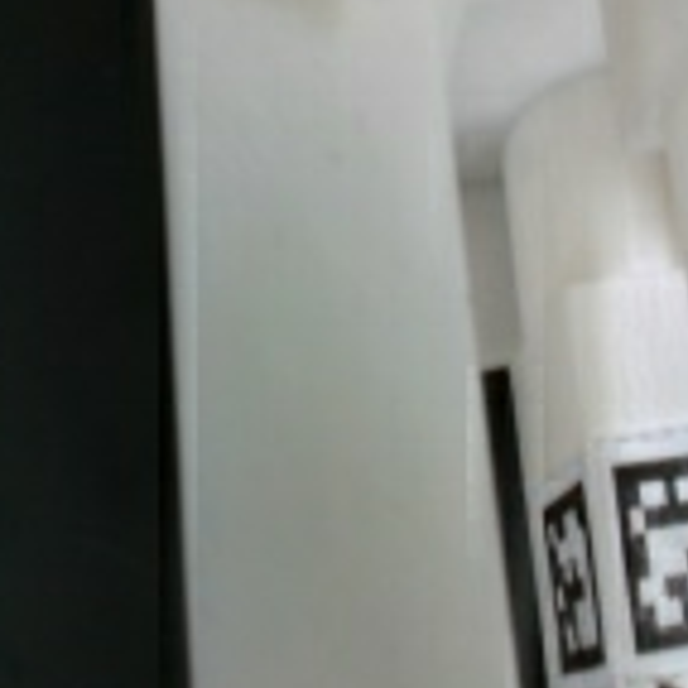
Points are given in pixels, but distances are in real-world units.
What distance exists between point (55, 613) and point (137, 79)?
8.2 centimetres

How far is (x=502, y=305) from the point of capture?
18.0 centimetres

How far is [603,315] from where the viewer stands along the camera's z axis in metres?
0.150

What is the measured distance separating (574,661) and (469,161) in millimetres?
65

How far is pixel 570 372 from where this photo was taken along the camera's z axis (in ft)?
0.504

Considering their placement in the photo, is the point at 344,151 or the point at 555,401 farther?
the point at 555,401

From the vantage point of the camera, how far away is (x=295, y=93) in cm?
8.6

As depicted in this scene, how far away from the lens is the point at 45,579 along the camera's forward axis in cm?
19.2

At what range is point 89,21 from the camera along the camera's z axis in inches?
6.84

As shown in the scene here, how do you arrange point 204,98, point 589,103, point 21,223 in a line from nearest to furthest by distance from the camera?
point 204,98 < point 589,103 < point 21,223

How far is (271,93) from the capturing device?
8.6 centimetres

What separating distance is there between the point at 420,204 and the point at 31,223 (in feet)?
0.404

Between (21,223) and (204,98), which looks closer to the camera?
(204,98)

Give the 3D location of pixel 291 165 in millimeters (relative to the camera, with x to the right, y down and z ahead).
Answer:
(-6, -12, 87)

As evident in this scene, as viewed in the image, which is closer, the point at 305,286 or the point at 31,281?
the point at 305,286

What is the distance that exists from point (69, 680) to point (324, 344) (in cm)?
14.0

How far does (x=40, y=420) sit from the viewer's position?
0.186 m

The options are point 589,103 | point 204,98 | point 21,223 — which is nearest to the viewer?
point 204,98

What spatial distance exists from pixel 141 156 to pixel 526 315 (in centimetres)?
9.2

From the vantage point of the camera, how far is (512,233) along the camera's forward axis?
0.573ft

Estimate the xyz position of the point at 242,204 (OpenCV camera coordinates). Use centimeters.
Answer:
(-1.2, -0.9, 8.6)

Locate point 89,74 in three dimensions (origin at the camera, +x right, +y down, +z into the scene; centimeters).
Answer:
(-6.0, -3.6, 17.6)

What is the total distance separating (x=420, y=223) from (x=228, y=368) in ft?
0.080
